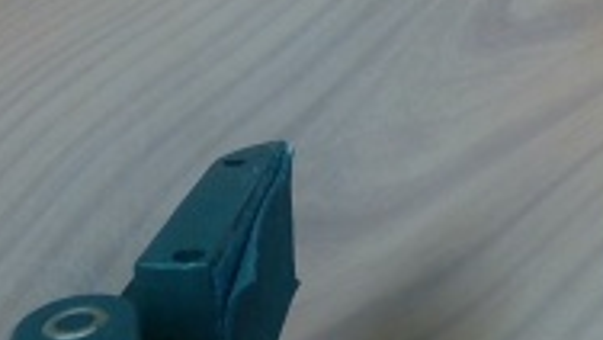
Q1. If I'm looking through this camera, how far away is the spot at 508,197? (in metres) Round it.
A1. 0.15 metres

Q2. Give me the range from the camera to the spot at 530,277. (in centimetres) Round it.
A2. 14 centimetres

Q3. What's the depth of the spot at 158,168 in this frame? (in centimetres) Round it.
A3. 15 centimetres

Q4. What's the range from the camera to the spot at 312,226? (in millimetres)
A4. 147 millimetres

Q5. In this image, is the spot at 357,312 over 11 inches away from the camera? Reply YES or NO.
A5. NO

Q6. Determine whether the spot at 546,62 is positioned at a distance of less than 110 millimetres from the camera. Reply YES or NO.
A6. NO

